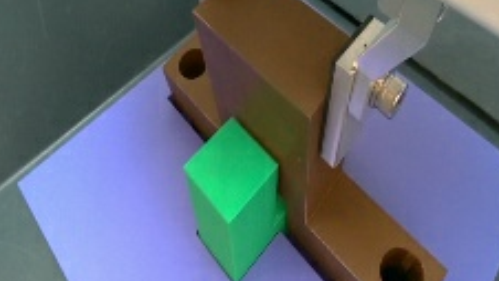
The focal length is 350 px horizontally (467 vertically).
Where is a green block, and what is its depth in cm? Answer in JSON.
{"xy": [239, 193], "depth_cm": 14.7}
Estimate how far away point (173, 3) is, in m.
0.328
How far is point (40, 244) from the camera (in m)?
0.249
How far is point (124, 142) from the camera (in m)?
0.224
